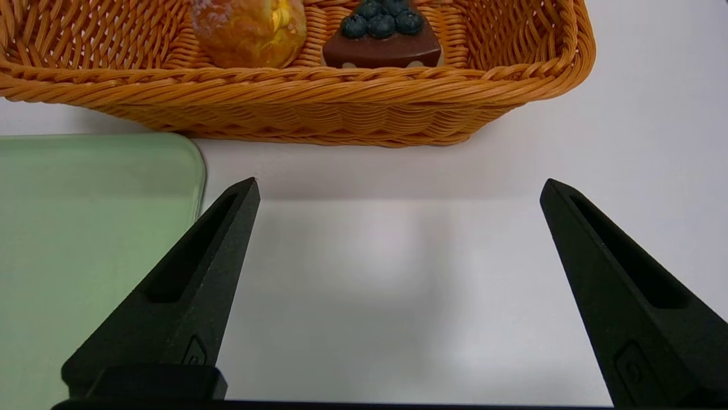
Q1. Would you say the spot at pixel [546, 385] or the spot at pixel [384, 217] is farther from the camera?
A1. the spot at pixel [384, 217]

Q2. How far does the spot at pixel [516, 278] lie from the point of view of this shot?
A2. 21.3 centimeters

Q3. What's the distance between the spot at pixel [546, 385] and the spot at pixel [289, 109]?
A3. 19.6 centimeters

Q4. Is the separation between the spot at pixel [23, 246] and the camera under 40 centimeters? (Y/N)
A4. Y

